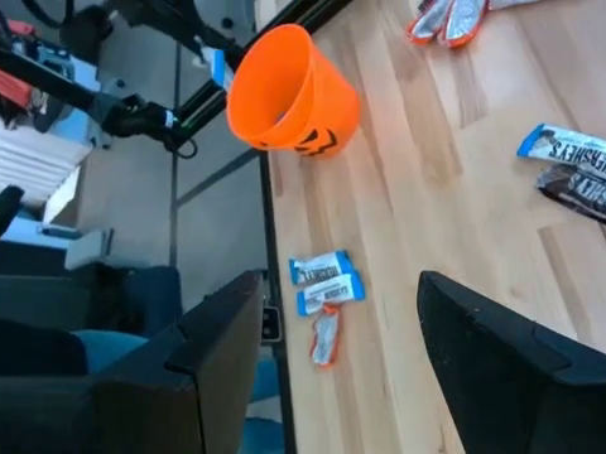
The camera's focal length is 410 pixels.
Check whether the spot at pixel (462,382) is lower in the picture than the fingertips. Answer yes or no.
yes

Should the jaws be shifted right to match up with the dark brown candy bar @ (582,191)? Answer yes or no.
yes

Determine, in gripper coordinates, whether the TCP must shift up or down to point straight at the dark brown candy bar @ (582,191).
down

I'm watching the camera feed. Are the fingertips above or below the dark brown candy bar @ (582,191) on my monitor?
below

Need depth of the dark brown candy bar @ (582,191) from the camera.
roughly 12.8 inches

